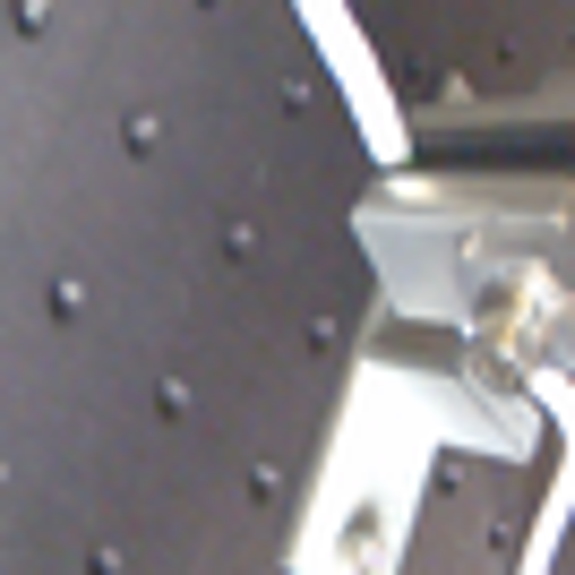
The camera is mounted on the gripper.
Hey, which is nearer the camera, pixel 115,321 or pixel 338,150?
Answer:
pixel 115,321
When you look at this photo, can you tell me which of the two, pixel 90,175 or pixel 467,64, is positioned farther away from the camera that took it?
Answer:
pixel 467,64
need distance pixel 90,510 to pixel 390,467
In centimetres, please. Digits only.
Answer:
6.8
